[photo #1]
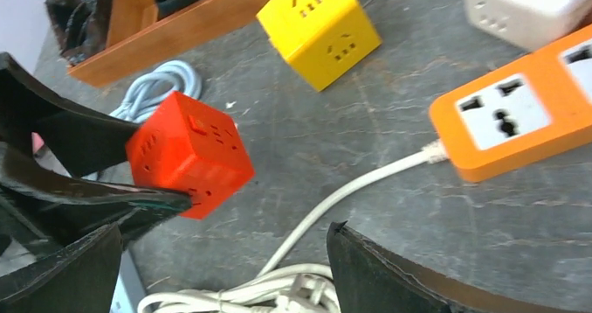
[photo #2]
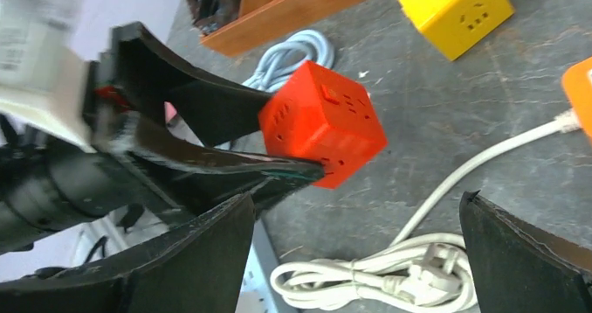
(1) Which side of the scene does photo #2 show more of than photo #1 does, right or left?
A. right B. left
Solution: B
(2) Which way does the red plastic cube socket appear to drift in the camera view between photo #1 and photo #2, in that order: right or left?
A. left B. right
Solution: B
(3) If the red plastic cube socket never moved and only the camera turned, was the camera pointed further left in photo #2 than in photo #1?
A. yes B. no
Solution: A
